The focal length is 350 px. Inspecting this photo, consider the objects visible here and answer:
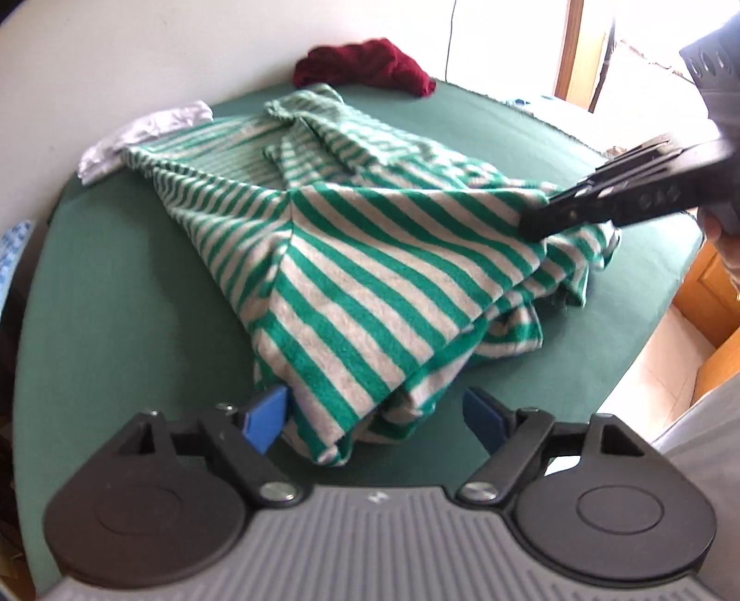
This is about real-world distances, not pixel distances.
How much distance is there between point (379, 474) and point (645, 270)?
28.9cm

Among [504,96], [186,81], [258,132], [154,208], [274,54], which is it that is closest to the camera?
[154,208]

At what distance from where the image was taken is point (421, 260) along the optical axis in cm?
18.0

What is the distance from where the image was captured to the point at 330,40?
61.8 cm

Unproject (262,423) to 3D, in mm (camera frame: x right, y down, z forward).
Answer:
(-42, 40, 111)

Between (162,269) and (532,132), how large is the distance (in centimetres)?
50.5

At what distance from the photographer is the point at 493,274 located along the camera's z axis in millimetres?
172

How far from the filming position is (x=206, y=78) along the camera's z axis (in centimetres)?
52.6

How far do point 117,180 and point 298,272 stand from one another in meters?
0.433

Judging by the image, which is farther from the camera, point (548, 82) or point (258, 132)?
point (548, 82)

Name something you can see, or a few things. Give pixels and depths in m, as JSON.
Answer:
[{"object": "green table", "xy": [116, 301], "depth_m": 0.222}, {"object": "green-and-white striped garment", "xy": [370, 278], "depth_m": 0.174}, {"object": "dark red garment", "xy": [366, 65], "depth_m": 0.557}]

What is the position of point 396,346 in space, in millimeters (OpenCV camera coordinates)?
(6, 17, 153)

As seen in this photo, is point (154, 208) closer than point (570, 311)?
No

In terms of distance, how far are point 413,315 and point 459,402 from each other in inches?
2.22

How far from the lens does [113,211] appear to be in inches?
12.45

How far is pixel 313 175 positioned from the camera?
30.2cm

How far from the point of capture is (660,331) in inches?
46.01

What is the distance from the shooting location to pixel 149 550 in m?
0.036
